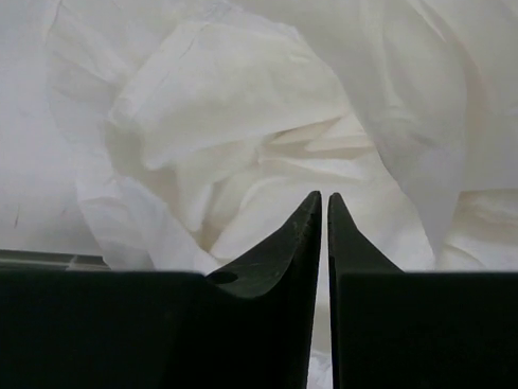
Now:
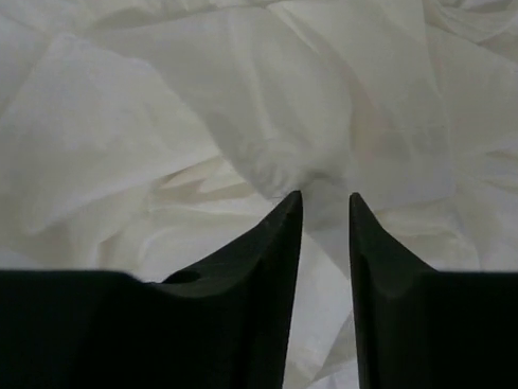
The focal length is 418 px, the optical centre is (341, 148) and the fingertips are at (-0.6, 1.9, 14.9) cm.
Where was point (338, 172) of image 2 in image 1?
[449, 146]
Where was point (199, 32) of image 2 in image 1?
[334, 7]
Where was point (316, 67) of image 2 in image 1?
[436, 49]
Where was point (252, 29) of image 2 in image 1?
[383, 8]
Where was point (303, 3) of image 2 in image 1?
out of view
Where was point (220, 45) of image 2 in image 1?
[349, 21]
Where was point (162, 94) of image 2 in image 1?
[288, 61]
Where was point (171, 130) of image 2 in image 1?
[291, 93]
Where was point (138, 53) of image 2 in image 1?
[284, 19]
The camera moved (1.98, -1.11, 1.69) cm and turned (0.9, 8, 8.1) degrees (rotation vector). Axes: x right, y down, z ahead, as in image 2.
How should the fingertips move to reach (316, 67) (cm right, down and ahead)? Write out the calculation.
Same point in image 1: (436, 49)
Lens distortion: small
With the camera's turn undone = (436, 49) rotated by (-0.9, -8, -8.1) degrees = (362, 50)
Disparity in x = 362 − 316 = 46 px
Pixels from centre = 362 − 341 = 21 px
Depth = (focal length × move right − pixels from centre × move ahead) / disparity = (418 × 1.98 − 21 × 1.69) / 46 = (827.64 − 35.49) / 46 = 792.15 / 46 = 17.2 cm
Right of the camera = (x − centre x) × depth / focal length = (316 − 341) × 17.2 / 418 = -1.0 cm
Down from the camera = (y − centre y) × depth / focal length = (67 − 148) × 17.2 / 418 = -3.3 cm
From the fingertips = (right, down, depth) − fingertips = (-1.0, -3.3, 17.2) − (-0.6, 1.9, 14.9) = (-0.4, -5.2, 2.3) cm
If I closed now, would that point be between the fingertips? no
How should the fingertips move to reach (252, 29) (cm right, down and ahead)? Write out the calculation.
Same point in image 1: (383, 8)
Lens distortion: small
With the camera's turn undone = (383, 8) rotated by (-0.9, -8, -8.1) degrees = (305, 15)
Disparity in x = 305 − 252 = 53 px
Pixels from centre = 305 − 341 = -36 px
Depth = (focal length × move right − pixels from centre × move ahead) / disparity = (418 × 1.98 − (-36) × 1.69) / 53 = (827.64 − (-60.84)) / 53 = 888.48 / 53 = 16.8 cm
Right of the camera = (x − centre x) × depth / focal length = (252 − 341) × 16.8 / 418 = -3.6 cm
Down from the camera = (y − centre y) × depth / focal length = (29 − 148) × 16.8 / 418 = -4.8 cm
From the fingertips = (right, down, depth) − fingertips = (-3.6, -4.8, 16.8) − (-0.6, 1.9, 14.9) = (-3.0, -6.7, 1.9) cm
If I closed now, would that point be between the fingertips? no
